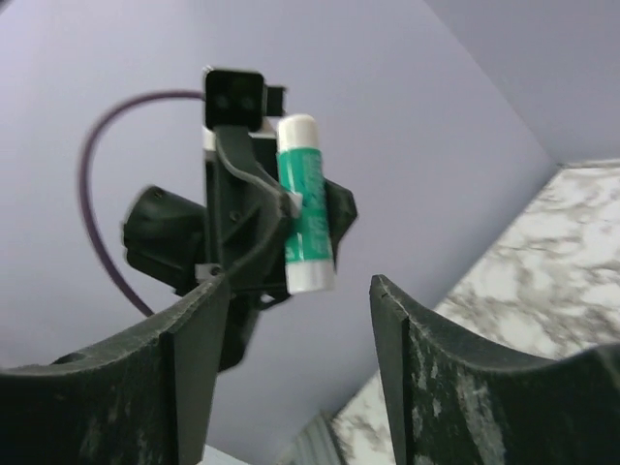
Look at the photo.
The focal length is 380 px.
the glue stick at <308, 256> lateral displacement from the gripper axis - Right 0.004 m.
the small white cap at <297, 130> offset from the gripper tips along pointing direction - 0.055 m.
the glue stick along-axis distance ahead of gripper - 0.006 m.
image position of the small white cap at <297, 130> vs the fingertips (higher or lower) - Higher.
